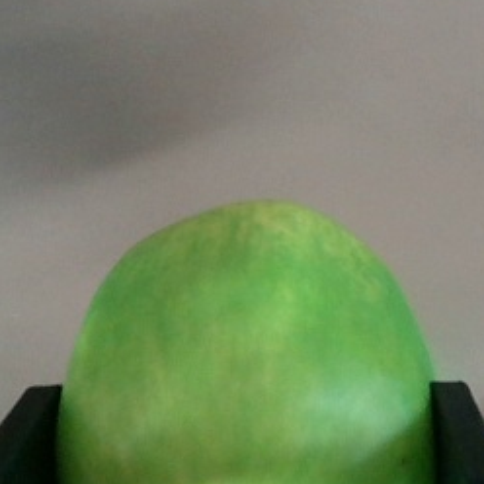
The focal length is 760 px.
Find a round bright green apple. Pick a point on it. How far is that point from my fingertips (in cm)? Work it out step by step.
Where the fingertips would meet: pixel (247, 408), depth ≈ 16.4 cm
Round bright green apple: pixel (246, 412), depth ≈ 12.6 cm
Forward = object depth − fingertip depth = 12.6 − 16.4 = -3.8 cm
Right of the fingertips ≈ 0.2 cm
Down from the fingertips ≈ -1.3 cm
Straight-line distance = √(forward² + right² + down²) = √((-3.8)² + 0.2² + (-1.3)²) = 4.0 cm
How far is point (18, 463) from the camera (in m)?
0.126
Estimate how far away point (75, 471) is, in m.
0.134
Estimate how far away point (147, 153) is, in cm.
40.8
